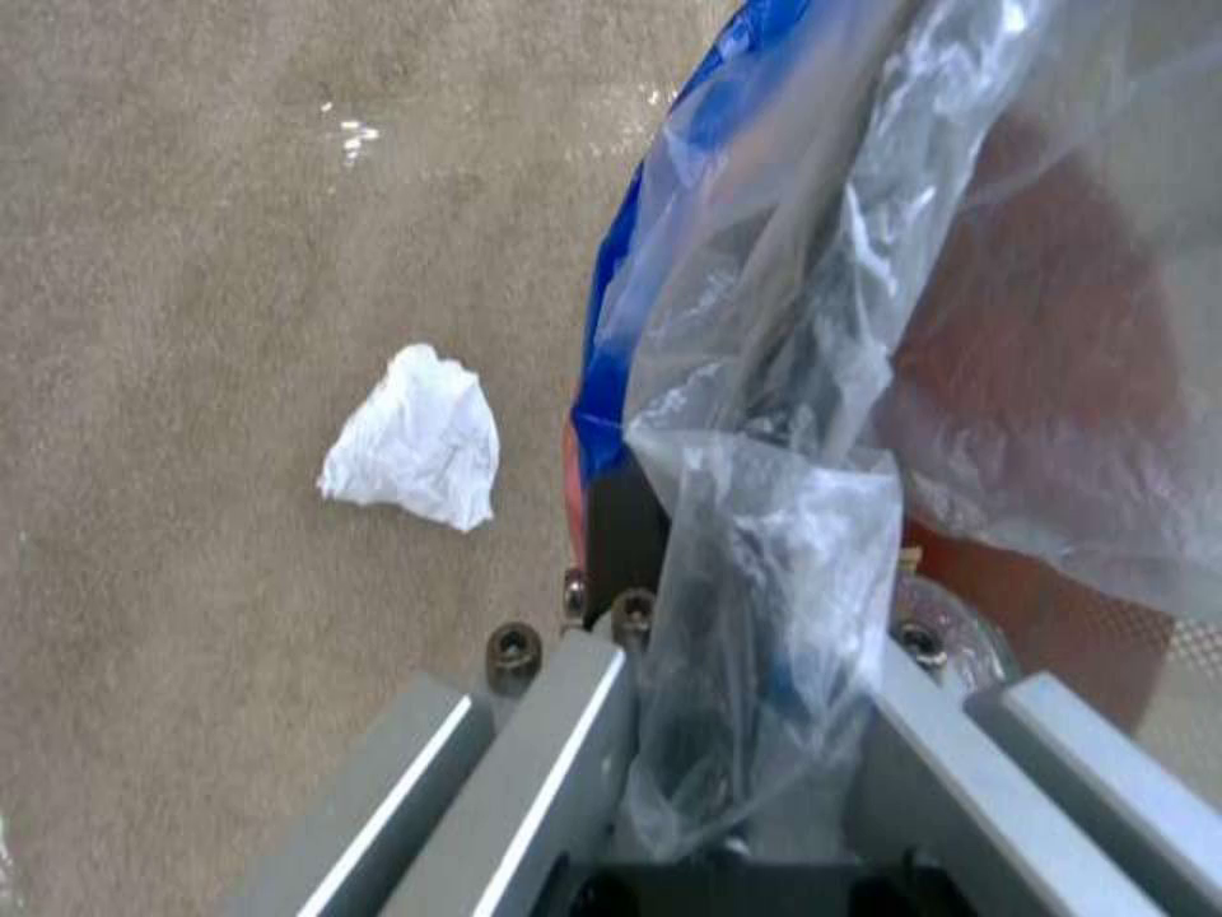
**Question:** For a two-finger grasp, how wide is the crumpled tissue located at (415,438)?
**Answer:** 3.9 inches

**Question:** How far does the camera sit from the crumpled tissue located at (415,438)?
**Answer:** 15.6 inches

